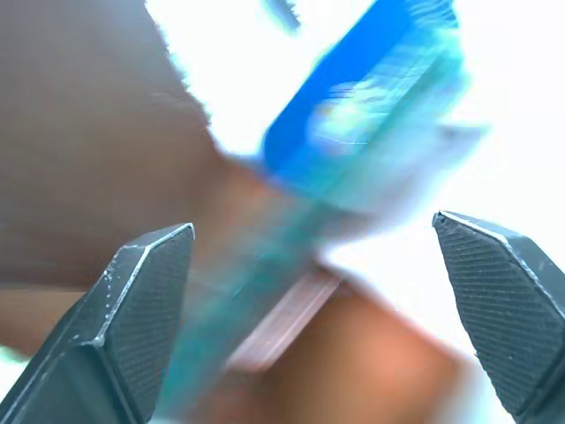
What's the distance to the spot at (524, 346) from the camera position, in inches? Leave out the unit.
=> 2.6
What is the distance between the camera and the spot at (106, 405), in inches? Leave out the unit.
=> 2.5
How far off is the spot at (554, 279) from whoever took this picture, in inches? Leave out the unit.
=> 2.5
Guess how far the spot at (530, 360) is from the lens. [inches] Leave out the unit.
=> 2.6
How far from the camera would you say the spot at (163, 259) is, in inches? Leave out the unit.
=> 3.1
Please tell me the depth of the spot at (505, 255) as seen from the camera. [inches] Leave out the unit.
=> 2.8
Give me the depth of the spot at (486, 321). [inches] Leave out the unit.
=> 3.1
